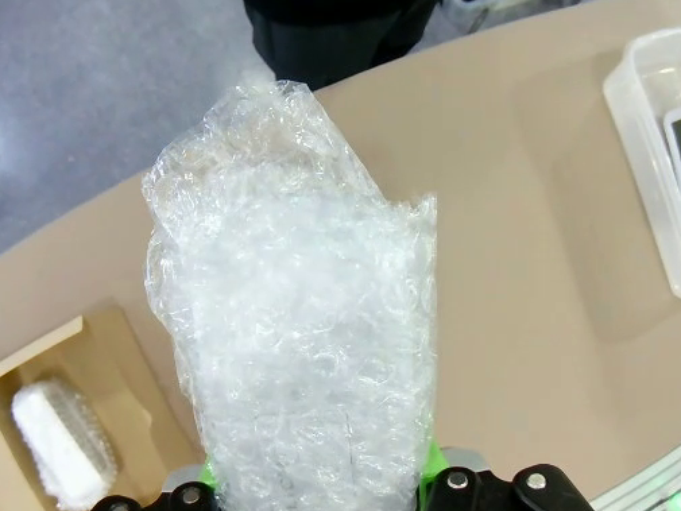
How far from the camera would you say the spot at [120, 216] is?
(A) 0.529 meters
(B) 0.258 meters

(A) 0.529 meters

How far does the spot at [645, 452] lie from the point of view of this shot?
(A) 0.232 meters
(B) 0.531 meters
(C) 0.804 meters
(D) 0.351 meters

(B) 0.531 meters

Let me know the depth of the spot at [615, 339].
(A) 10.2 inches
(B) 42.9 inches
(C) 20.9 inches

(C) 20.9 inches

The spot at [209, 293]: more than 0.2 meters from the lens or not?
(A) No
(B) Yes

(A) No

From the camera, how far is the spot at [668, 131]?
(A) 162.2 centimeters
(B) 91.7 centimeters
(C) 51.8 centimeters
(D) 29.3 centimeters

(C) 51.8 centimeters

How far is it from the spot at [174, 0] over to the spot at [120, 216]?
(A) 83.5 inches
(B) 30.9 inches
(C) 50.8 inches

(C) 50.8 inches

